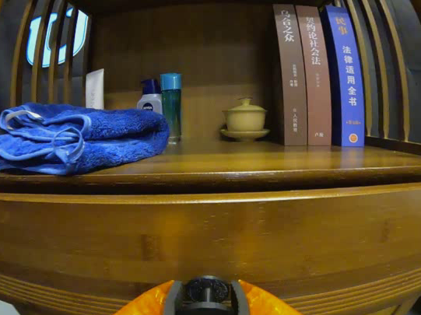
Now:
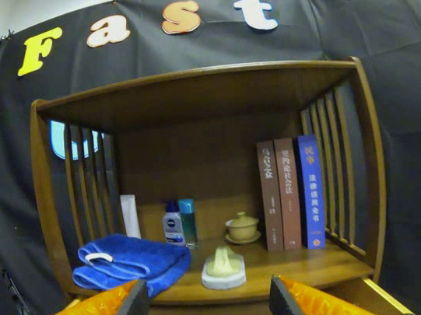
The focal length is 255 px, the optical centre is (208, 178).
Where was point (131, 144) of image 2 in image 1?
[112, 26]
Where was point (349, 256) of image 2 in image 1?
[407, 153]
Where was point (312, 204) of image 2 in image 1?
[348, 81]
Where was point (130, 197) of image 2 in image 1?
[98, 73]
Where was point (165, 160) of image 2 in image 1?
[150, 42]
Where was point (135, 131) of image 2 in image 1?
[119, 13]
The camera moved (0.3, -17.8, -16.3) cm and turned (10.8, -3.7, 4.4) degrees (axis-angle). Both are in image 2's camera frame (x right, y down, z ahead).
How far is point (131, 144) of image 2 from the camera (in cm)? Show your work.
Same point in image 1: (112, 26)
Lens distortion: too large to triangulate
Depth ≈ 69.7 cm
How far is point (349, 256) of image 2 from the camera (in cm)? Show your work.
Same point in image 1: (407, 153)
Lens distortion: too large to triangulate
Depth ≈ 40.4 cm
